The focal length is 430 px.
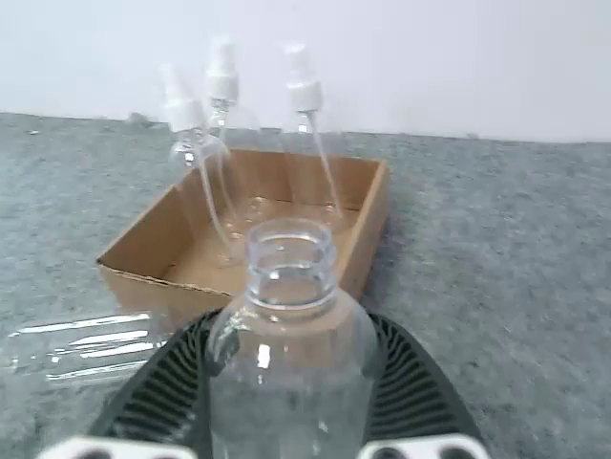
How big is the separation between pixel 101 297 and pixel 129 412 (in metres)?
0.30

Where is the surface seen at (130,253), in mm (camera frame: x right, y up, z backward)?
(-136, -17, -319)

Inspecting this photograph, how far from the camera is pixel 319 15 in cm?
46.5

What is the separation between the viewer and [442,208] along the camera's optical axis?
37.8 cm

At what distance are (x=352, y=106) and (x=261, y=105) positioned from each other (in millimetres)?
121

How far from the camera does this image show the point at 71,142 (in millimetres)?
591

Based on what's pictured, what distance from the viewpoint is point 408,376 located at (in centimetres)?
9.6

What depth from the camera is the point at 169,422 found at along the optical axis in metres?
0.08

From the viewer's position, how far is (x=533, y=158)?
0.42 m

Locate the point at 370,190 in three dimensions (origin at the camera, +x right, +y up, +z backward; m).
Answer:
(0.042, 0.029, -0.321)

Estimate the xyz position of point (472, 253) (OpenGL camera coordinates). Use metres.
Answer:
(0.121, -0.018, -0.331)

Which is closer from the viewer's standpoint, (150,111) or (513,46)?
(513,46)

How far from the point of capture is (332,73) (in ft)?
1.65

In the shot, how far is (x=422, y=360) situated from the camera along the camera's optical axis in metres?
0.10

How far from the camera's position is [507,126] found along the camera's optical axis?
1.599 feet

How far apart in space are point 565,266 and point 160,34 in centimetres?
50.5

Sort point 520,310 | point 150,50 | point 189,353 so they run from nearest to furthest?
point 189,353, point 520,310, point 150,50

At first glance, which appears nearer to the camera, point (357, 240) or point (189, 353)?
point (189, 353)

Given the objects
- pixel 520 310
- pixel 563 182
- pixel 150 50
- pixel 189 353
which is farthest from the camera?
pixel 150 50

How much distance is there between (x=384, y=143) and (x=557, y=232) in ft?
0.69

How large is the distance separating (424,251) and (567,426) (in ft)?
0.50

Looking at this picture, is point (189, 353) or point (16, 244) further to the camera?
point (16, 244)
